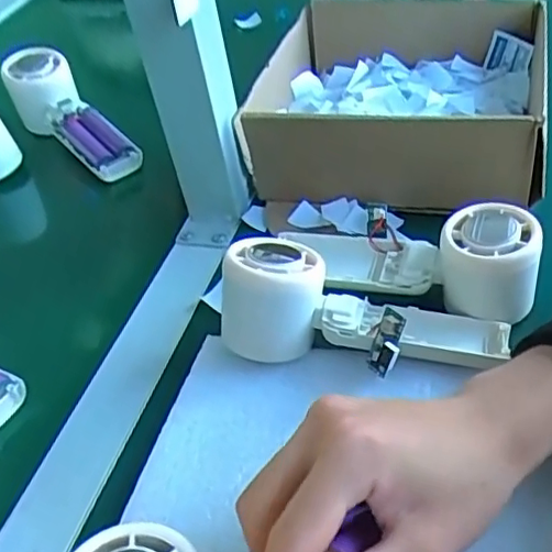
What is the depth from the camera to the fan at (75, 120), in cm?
58.0
